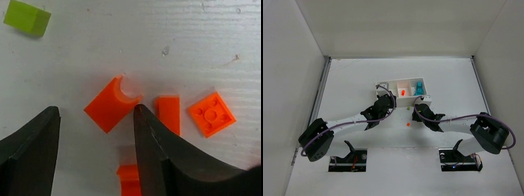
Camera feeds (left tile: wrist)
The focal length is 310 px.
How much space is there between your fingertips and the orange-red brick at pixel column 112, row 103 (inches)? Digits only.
0.5
